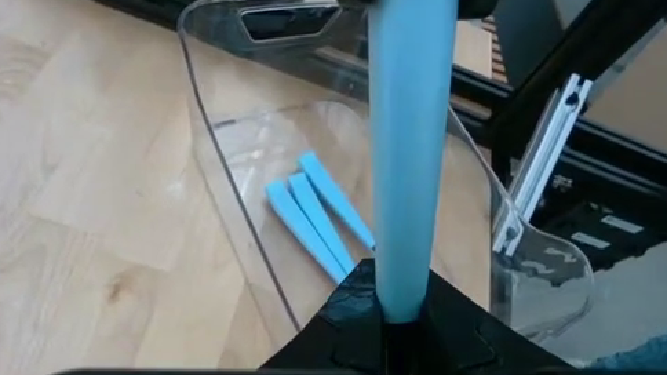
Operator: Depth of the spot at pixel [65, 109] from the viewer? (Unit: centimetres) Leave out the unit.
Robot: 32.4
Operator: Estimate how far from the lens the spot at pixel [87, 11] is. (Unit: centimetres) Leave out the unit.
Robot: 37.6
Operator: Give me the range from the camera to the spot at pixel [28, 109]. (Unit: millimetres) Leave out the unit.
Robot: 316
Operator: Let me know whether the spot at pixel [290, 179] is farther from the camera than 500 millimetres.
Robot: no
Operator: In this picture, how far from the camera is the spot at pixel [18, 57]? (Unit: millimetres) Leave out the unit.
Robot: 335
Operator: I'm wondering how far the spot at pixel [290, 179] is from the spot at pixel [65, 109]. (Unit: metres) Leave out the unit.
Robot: 0.168
